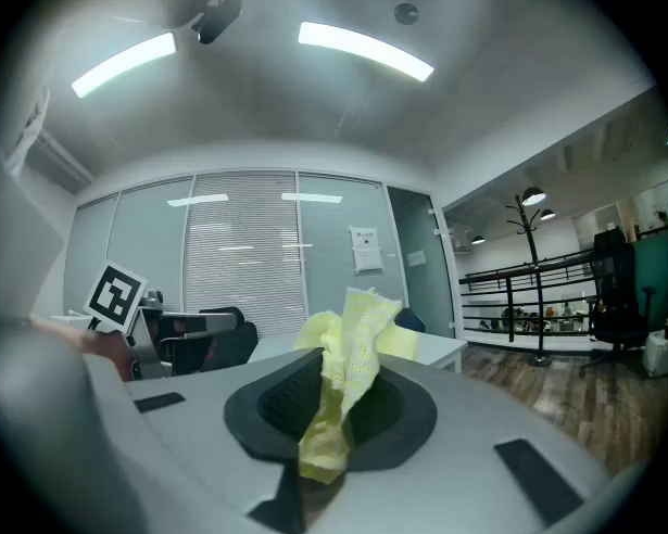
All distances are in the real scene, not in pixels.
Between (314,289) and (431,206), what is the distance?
230.4cm

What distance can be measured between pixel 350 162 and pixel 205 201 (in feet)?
5.754

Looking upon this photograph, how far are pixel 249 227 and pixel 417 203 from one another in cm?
253.8

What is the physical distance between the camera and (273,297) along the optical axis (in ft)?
4.505

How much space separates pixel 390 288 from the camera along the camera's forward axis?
176.2 centimetres

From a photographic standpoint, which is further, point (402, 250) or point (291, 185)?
point (402, 250)

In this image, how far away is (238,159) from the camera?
4.809ft

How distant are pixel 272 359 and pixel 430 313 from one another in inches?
112.11

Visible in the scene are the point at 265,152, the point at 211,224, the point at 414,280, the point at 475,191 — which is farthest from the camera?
the point at 414,280

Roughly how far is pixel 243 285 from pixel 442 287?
2.624 meters

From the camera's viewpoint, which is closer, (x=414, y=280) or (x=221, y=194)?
(x=221, y=194)

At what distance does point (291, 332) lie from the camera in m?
1.365

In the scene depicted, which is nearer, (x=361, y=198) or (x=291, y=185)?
(x=291, y=185)

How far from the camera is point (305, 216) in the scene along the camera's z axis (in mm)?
1612

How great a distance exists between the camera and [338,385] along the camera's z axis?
94mm

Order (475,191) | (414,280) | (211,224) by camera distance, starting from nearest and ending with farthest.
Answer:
(211,224) < (475,191) < (414,280)

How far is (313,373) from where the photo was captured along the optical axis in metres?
0.092

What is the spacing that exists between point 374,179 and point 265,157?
135.7 centimetres

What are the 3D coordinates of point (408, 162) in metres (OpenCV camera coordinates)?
(1.243, -1.733, 2.300)

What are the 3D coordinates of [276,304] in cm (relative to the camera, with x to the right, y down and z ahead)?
(-50.4, 33.0, 137.3)

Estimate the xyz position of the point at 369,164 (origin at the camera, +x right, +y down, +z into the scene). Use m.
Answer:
(0.495, -1.412, 2.009)

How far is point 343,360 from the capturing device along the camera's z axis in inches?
3.88

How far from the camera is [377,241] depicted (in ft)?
5.927
